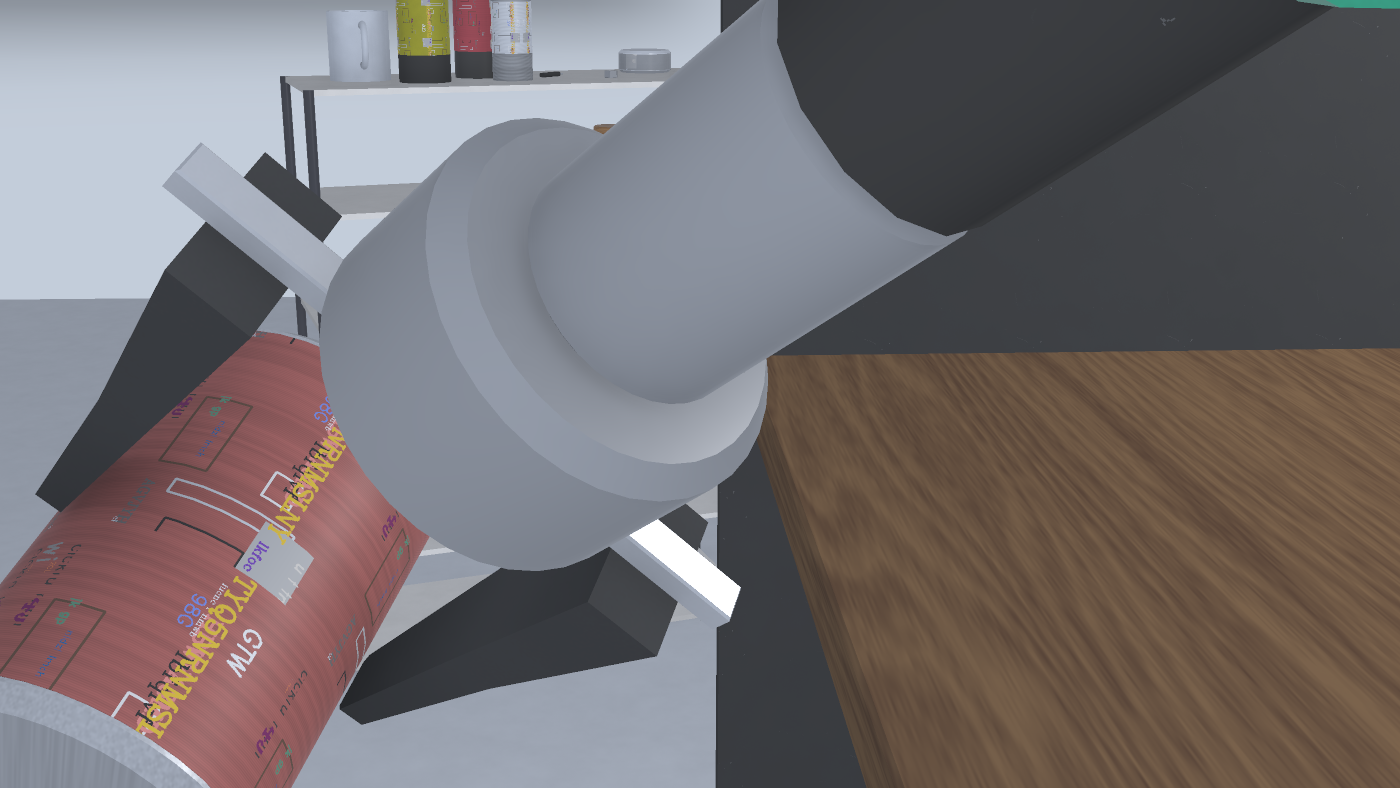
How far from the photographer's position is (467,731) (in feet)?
7.051

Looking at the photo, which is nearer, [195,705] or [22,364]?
[195,705]

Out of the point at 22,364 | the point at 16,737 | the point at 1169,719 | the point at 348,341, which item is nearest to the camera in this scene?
the point at 348,341

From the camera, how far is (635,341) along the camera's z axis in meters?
0.217

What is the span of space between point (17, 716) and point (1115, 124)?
22.3 centimetres

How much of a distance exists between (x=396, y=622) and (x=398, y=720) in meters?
0.325

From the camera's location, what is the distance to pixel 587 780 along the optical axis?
202.1 cm

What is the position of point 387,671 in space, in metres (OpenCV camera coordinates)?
(-0.069, 0.061, 0.334)

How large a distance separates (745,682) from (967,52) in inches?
35.06

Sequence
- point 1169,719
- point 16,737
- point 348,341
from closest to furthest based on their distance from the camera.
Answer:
point 348,341 < point 16,737 < point 1169,719

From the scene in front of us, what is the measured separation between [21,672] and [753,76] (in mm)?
186

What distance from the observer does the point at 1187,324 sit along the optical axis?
0.980 meters

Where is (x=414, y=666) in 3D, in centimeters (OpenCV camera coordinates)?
(-6.0, 5.8, 32.2)

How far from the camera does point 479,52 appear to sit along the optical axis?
7.543ft

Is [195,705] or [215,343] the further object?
[195,705]

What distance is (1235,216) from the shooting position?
96.2 cm

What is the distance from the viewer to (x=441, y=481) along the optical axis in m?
0.231

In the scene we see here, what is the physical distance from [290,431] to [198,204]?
3.67 inches

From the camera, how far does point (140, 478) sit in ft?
1.047

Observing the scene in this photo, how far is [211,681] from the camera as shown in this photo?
29.6cm

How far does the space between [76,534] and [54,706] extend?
0.042 metres

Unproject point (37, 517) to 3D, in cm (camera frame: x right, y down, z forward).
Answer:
(-129.7, 24.2, 297.4)
